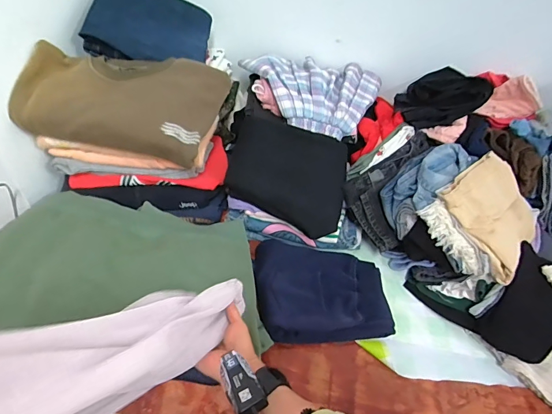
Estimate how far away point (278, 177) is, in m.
0.840
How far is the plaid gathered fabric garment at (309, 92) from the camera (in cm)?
98.9
